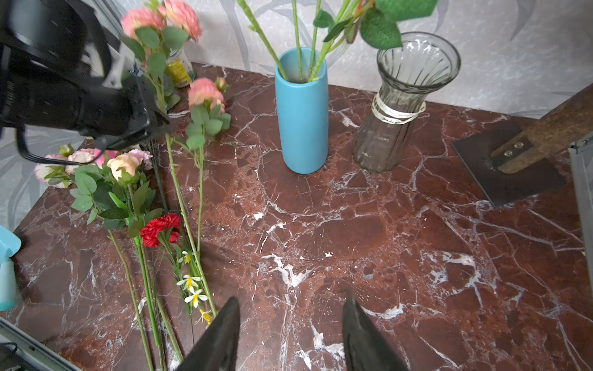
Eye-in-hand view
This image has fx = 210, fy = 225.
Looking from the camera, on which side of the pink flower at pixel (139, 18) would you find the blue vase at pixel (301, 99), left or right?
Right.

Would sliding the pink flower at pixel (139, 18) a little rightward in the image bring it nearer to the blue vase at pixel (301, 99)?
Yes.

